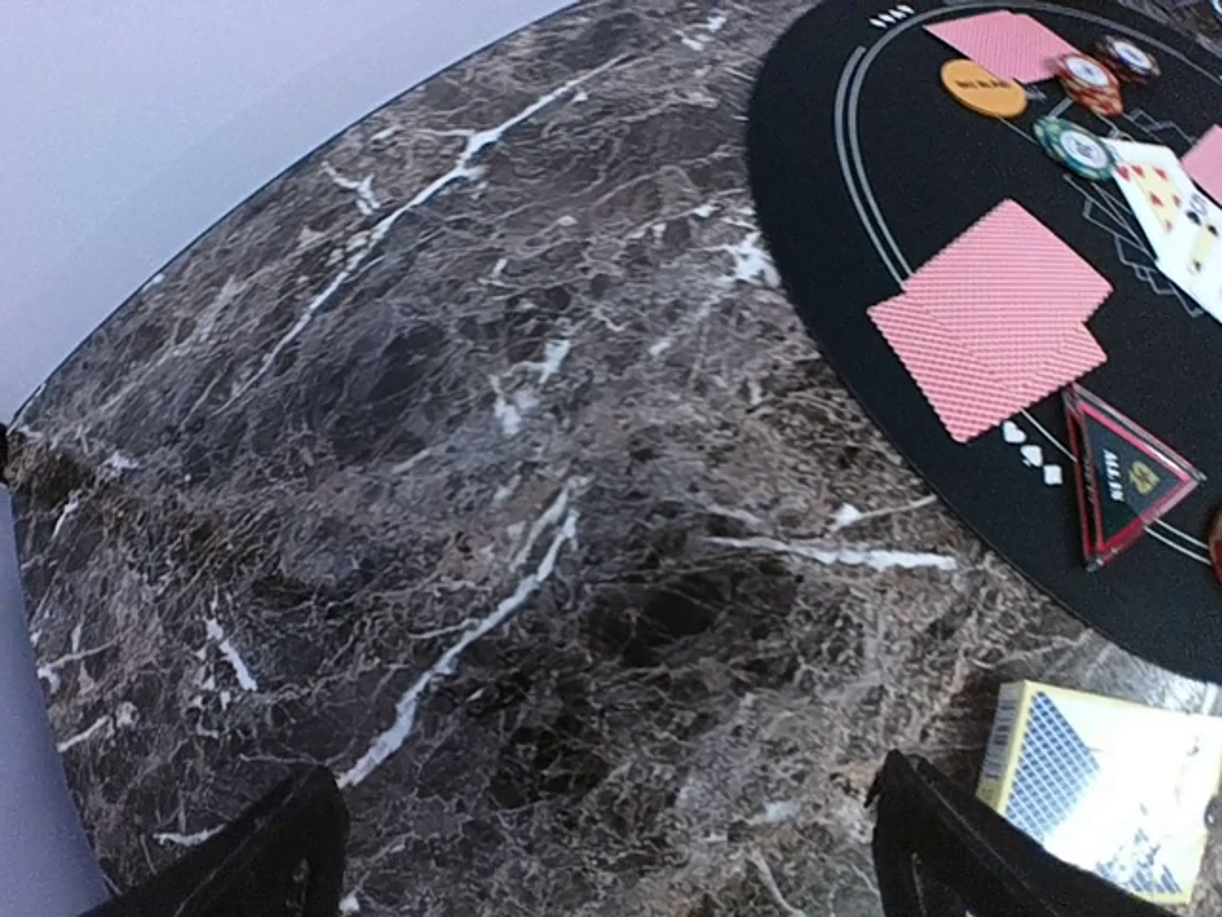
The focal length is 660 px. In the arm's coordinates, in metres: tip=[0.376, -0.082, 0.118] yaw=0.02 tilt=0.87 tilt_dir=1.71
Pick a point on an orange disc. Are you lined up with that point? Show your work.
Orange disc: pixel (990, 96)
Where the gripper would land if lowered vertically: (656, 777)
Gap right in the image ≈ 0.199 m
Gap up in the image ≈ 0.297 m
Image right, in the arm's axes = (cos(yaw), sin(yaw)) = (cos(0.02), sin(0.02)) = (1.000, 0.020)
Image up, in the arm's axes = (-sin(yaw), cos(yaw)) = (-0.020, 1.000)
Move = gap right × image right + gap up × image up = 0.199 × (1.000, 0.020) + 0.297 × (-0.020, 1.000) = (0.193, 0.301) m
Goal = tip + move = (0.376, -0.082) + (0.193, 0.301) = (0.569, 0.219) m
Distance to move = √(0.193² + 0.301²) = 0.358 m
Lined up (within 0.02 m)? 0.358 ≥ 0.02, so no
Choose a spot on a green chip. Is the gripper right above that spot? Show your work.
Green chip: pixel (1072, 144)
Where the gripper would land if lowered vertically: (656, 777)
Gap right in the image ≈ 0.232 m
Gap up in the image ≈ 0.257 m
Image right, in the arm's axes = (cos(yaw), sin(yaw)) = (cos(0.02), sin(0.02)) = (1.000, 0.020)
Image up, in the arm's axes = (-sin(yaw), cos(yaw)) = (-0.020, 1.000)
Move = gap right × image right + gap up × image up = 0.232 × (1.000, 0.020) + 0.257 × (-0.020, 1.000) = (0.227, 0.262) m
Goal = tip + move = (0.376, -0.082) + (0.227, 0.262) = (0.603, 0.180) m
Distance to move = √(0.227² + 0.262²) = 0.347 m
Lined up (within 0.02 m)? 0.347 ≥ 0.02, so no
